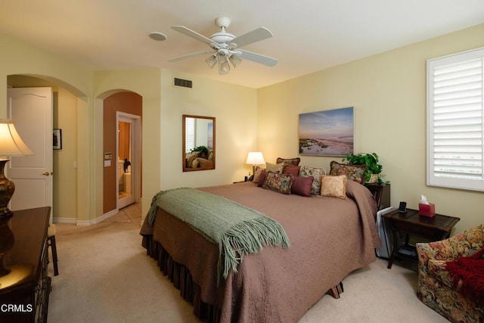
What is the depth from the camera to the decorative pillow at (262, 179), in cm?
369.9
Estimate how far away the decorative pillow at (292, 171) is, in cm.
354.9
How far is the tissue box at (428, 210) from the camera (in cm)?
266.2
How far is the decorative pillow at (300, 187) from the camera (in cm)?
310.5
